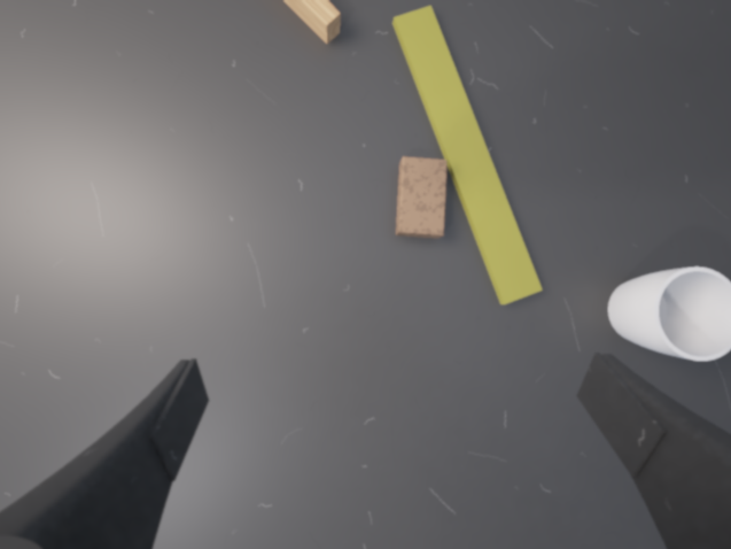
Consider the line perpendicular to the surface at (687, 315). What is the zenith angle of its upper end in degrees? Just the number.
80
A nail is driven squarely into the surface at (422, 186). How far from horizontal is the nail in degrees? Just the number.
90
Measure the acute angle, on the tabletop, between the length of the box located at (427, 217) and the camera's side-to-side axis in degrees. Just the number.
87
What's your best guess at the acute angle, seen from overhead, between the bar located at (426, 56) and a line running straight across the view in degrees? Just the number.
70
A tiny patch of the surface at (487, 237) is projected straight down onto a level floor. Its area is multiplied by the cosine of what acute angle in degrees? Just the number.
1
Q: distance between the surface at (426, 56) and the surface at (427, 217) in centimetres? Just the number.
11.6
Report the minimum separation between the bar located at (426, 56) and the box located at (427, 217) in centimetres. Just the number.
0.4
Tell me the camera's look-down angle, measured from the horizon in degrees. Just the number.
84
